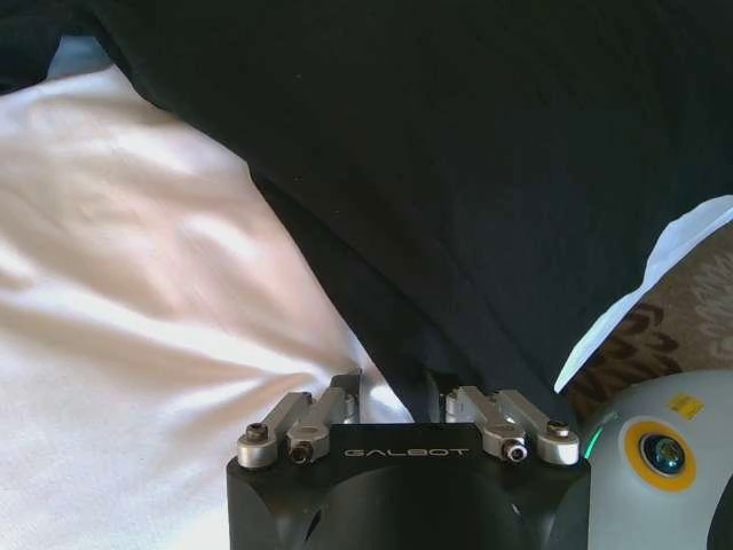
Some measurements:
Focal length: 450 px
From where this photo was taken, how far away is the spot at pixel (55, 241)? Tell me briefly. Estimated at 21.5 cm.
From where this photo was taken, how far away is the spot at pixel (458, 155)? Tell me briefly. 27.6 cm or so.
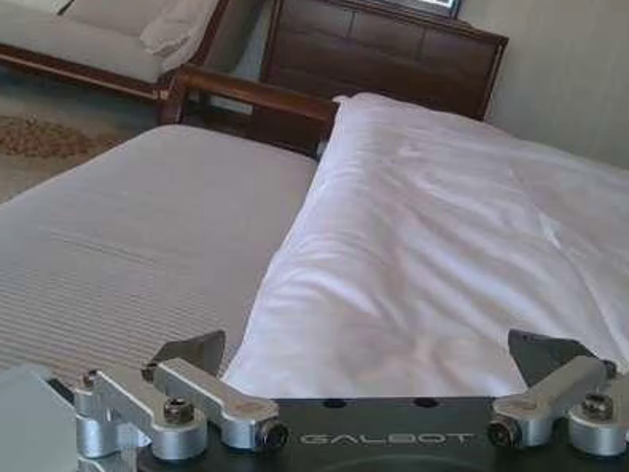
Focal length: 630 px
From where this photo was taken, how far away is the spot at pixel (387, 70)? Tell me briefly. Estimated at 308.0 cm.
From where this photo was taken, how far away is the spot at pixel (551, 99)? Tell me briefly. 347.2 cm or so.
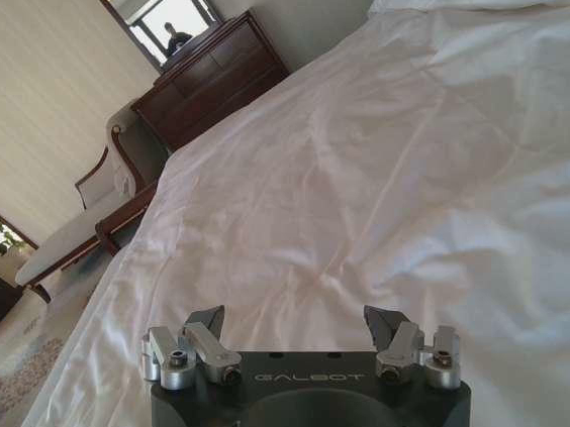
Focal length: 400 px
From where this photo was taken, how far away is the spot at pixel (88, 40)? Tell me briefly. Estimated at 328.1 cm.
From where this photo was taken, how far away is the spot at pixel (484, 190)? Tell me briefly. 43.8 cm or so.
